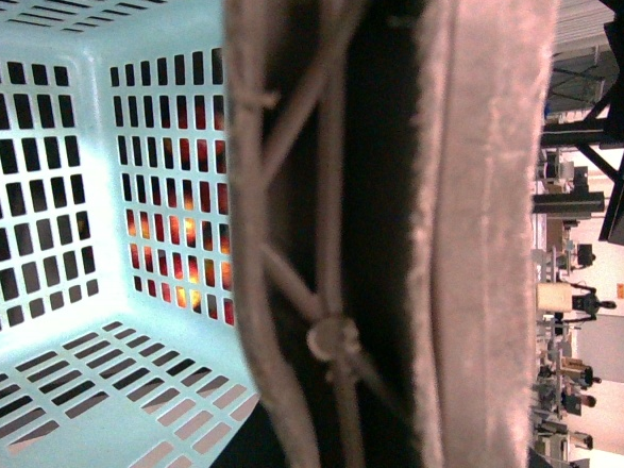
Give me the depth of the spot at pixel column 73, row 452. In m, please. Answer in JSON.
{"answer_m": 0.224}
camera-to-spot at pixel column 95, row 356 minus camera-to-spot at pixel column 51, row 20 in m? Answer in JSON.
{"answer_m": 0.047}
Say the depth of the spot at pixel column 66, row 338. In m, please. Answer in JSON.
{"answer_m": 0.309}
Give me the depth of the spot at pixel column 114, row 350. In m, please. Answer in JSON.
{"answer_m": 0.302}
